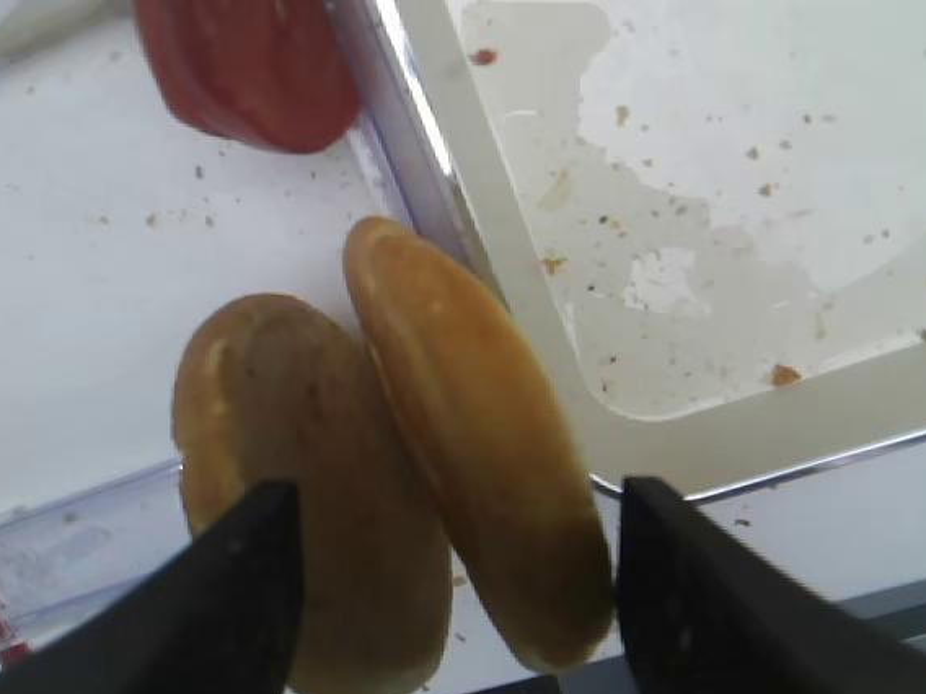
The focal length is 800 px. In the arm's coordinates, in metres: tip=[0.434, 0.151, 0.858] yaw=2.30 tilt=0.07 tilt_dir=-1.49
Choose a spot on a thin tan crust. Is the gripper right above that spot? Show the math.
Thin tan crust: pixel (488, 435)
Spot straight below the gripper: (461, 537)
Gap right in the image ≈ 0.004 m
Gap up in the image ≈ 0.018 m
Image right, in the arm's axes = (cos(yaw), sin(yaw)) = (cos(2.30), sin(2.30)) = (-0.666, 0.746)
Image up, in the arm's axes = (-sin(yaw), cos(yaw)) = (-0.746, -0.666)
Move = gap right × image right + gap up × image up = 0.004 × (-0.666, 0.746) + 0.018 × (-0.746, -0.666) = (-0.016, -0.009) m
New position = tip + move = (0.434, 0.151) + (-0.016, -0.009) = (0.418, 0.142) m
Distance to move = √((-0.016)² + (-0.009)²) = 0.018 m
Lined up (within 0.02 m)? 0.018 < 0.02, so yes
